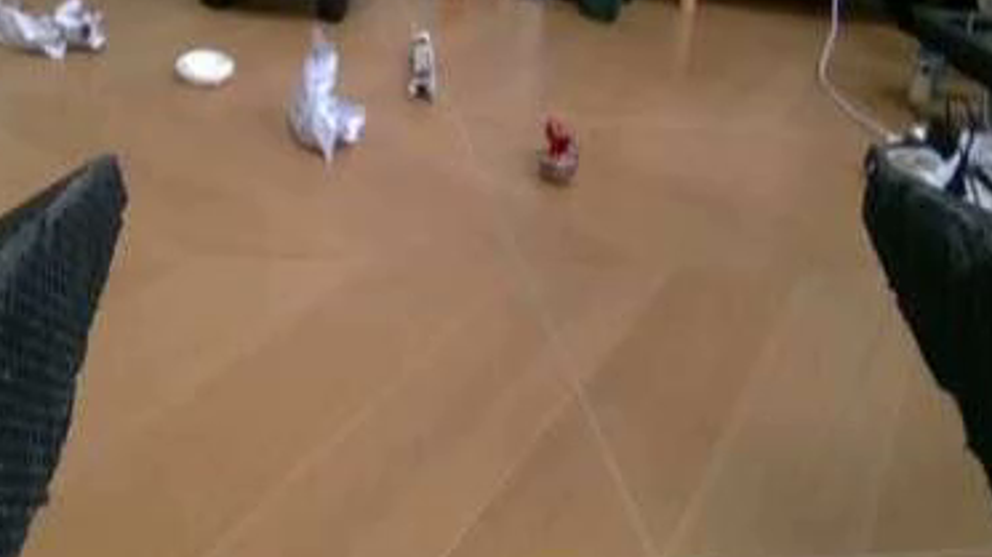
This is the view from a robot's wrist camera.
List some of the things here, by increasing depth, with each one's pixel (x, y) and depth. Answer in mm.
1. crumpled white paper: [321, 121]; 1192 mm
2. small red toy: [558, 161]; 1207 mm
3. white round lid: [206, 67]; 1343 mm

